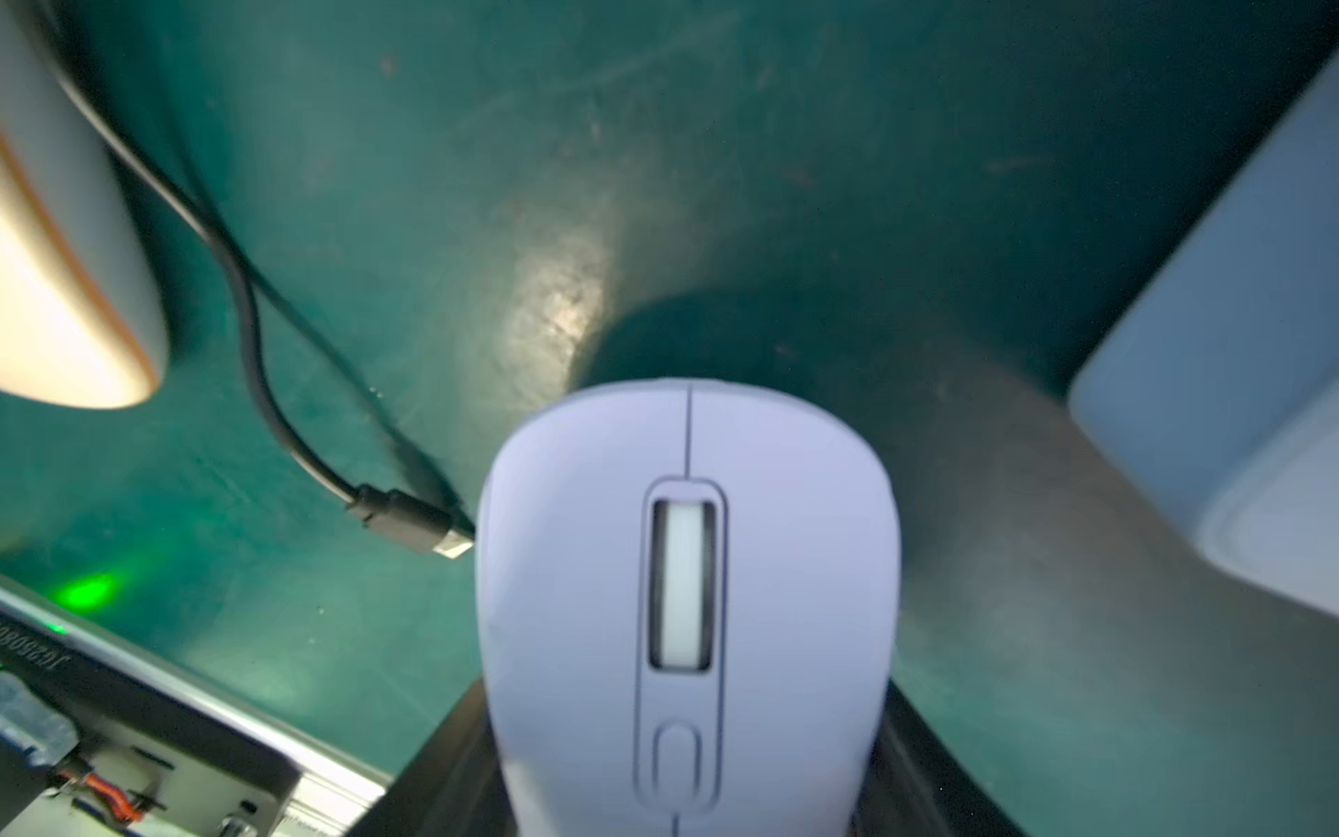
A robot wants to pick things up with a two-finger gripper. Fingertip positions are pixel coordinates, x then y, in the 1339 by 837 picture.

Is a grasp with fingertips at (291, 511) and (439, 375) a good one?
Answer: Yes

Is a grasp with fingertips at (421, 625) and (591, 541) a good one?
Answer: No

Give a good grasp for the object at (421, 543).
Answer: [[308, 481], [391, 403]]

